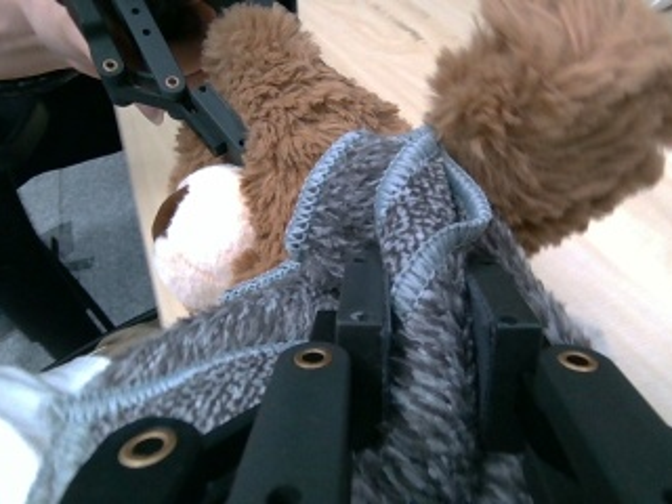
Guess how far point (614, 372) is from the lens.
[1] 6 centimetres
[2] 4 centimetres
[1] 6 centimetres
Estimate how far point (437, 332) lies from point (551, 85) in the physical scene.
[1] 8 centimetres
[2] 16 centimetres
[1] 8 centimetres
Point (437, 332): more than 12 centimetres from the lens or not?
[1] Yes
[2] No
[2] No
